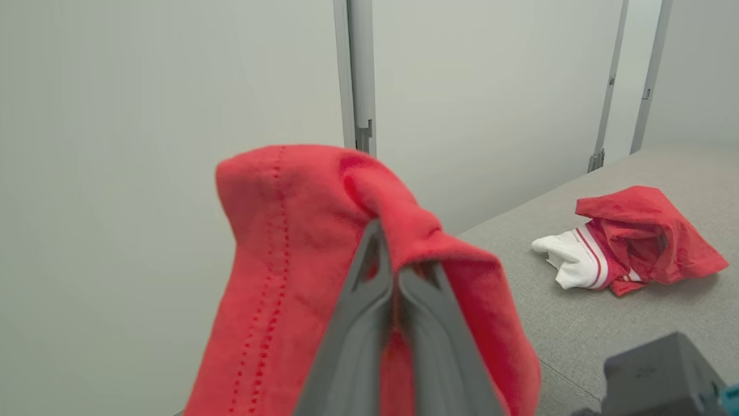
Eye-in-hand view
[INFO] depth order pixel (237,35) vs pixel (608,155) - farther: Pixel (608,155).
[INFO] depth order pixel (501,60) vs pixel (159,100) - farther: Pixel (501,60).
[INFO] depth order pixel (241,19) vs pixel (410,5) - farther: Pixel (410,5).
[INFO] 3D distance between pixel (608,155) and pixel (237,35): 1.340 m.
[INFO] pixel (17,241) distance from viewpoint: 0.494 m.
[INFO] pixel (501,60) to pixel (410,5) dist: 0.307 m.
